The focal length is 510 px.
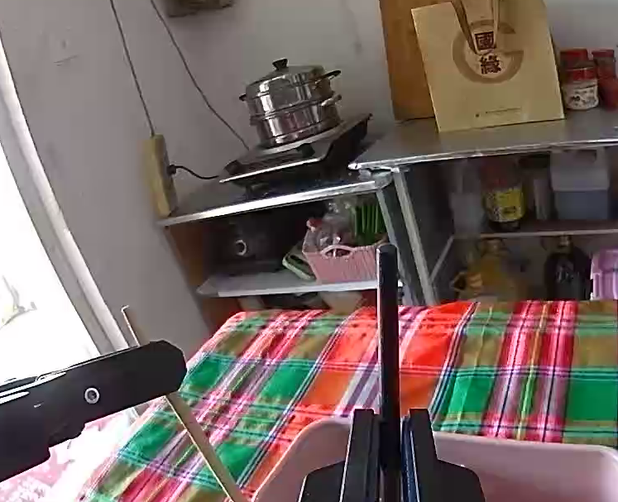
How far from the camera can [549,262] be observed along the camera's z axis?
4.591 feet

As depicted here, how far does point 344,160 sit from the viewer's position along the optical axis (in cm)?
128.7

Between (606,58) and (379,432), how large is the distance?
1390 millimetres

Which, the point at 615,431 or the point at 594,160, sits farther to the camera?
the point at 594,160

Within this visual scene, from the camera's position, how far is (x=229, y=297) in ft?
5.295

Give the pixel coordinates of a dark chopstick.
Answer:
(386, 339)

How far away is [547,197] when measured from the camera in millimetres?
1290

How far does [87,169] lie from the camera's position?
50.52 inches

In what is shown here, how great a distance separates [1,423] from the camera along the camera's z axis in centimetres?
9.9

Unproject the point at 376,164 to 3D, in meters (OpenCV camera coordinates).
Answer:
(0.148, -0.193, 1.121)

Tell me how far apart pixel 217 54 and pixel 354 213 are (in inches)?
33.20

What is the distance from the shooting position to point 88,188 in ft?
4.225

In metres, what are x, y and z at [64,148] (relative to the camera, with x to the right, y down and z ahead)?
(-0.654, -0.279, 1.225)

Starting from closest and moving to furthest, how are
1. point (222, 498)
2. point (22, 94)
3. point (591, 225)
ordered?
point (222, 498) < point (22, 94) < point (591, 225)

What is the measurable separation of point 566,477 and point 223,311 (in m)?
1.508

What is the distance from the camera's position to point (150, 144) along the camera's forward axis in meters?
1.406

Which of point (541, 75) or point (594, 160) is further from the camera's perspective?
point (594, 160)

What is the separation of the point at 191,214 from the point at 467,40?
2.794 ft
